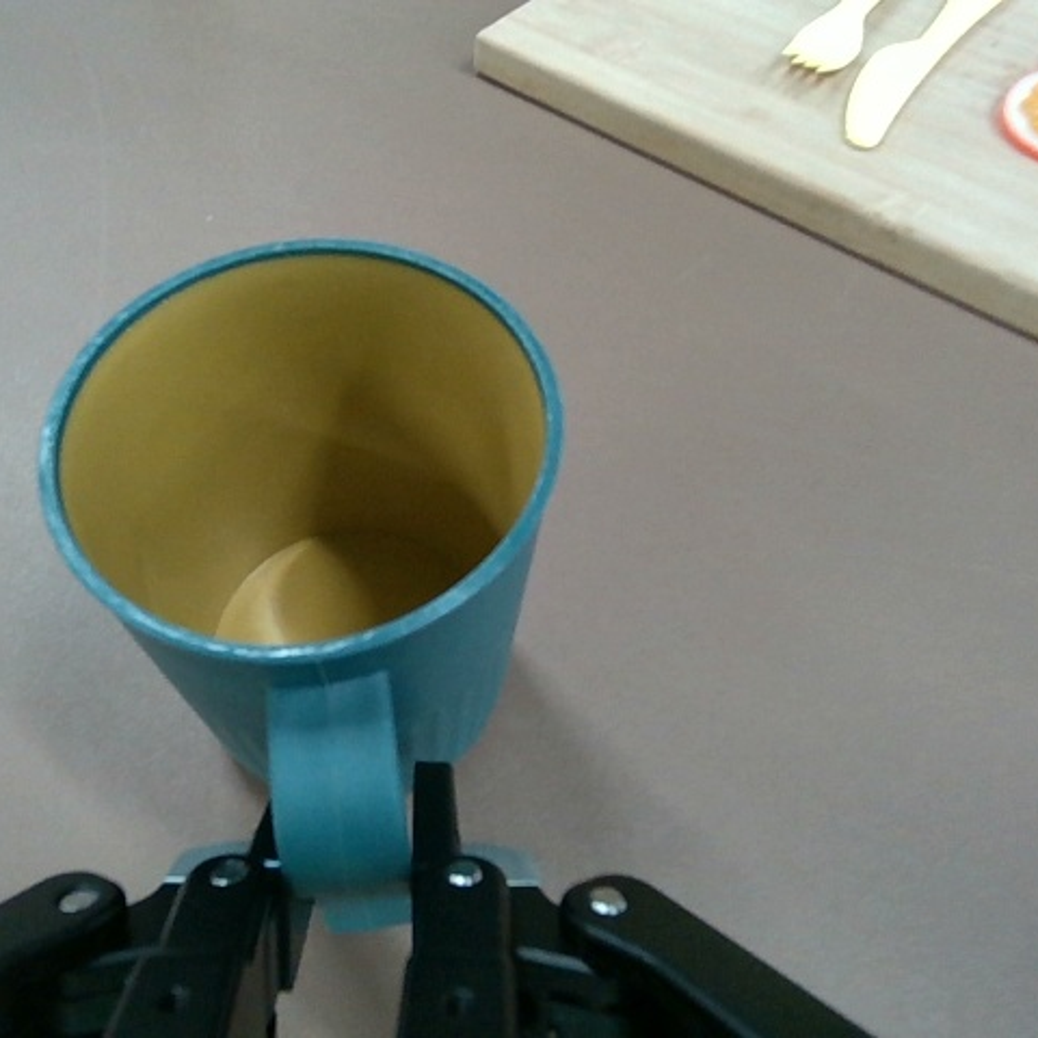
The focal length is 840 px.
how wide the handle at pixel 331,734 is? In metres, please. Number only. 0.018
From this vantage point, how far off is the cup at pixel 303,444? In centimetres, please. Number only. 19.0
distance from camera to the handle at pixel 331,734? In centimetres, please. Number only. 11.6
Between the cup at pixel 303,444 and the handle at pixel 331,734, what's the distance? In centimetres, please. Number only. 8.9
